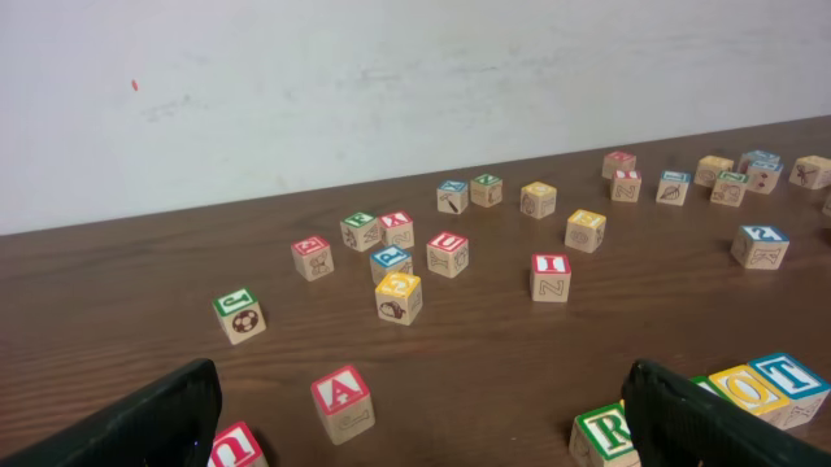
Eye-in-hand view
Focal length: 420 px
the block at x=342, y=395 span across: 3.3 centimeters
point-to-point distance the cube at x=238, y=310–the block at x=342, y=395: 13.3 centimeters
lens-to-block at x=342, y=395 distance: 26.1 centimeters
